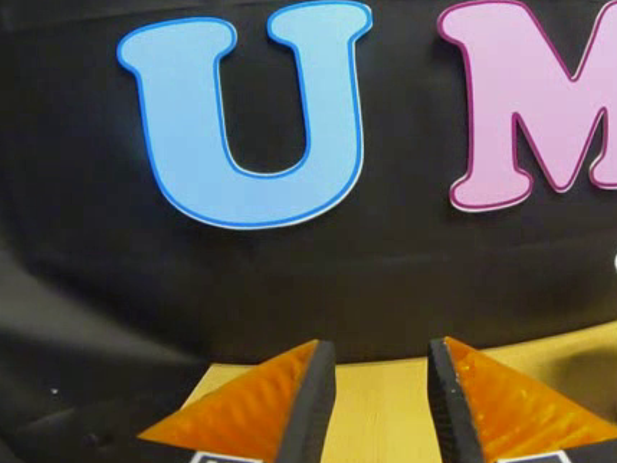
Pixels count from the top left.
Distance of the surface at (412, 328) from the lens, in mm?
Somewhere near 691 mm.
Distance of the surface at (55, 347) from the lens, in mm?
Around 745 mm.
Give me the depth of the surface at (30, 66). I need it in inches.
22.1 in or so.
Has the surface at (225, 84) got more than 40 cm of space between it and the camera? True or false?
True
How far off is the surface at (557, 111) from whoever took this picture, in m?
0.510 m from the camera.
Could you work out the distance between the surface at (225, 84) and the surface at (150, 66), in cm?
Close to 10.7 cm.
